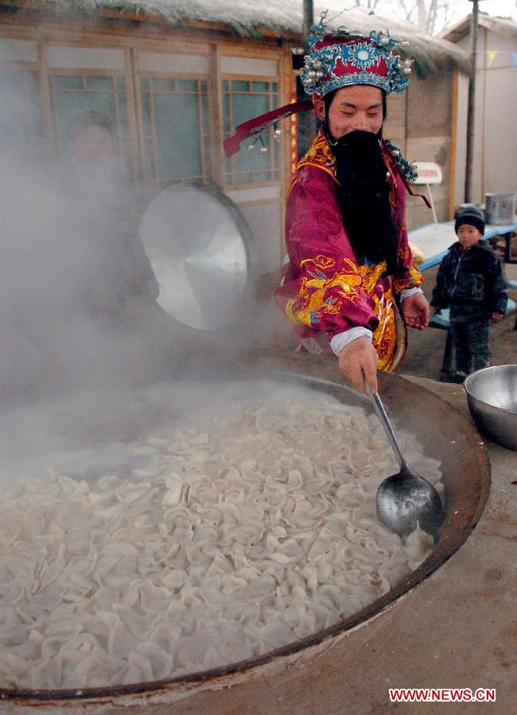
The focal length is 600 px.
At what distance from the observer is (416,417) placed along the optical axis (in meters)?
2.48

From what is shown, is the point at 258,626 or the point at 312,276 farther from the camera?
the point at 312,276

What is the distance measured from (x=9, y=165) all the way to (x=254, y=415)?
2.57m

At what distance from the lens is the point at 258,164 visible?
7.22 meters

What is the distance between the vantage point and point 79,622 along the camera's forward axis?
64.0 inches

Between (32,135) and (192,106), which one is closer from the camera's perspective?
(32,135)

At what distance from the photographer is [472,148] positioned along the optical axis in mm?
10914

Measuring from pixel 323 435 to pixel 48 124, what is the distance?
3633mm

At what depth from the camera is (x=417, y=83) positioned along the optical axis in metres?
10.1

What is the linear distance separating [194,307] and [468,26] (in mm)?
9219

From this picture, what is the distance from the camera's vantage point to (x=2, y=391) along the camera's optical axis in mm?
3094

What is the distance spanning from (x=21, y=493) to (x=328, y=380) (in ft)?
4.82

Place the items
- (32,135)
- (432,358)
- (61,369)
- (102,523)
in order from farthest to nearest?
(432,358) > (32,135) > (61,369) > (102,523)

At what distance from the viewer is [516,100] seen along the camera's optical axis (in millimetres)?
12070

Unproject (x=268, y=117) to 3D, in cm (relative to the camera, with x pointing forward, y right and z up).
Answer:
(297, 5, 118)

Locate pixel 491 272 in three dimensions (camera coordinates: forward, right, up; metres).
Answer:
(5.38, 2.08, 0.76)

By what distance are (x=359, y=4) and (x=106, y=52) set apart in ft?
8.38

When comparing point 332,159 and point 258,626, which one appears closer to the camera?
point 258,626

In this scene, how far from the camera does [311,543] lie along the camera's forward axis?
192 centimetres

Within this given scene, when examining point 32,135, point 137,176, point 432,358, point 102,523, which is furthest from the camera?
point 432,358

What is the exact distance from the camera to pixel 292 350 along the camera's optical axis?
3.13 m

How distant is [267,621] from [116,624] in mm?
403

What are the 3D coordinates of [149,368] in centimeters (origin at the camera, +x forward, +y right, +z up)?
(335, -61, -6)
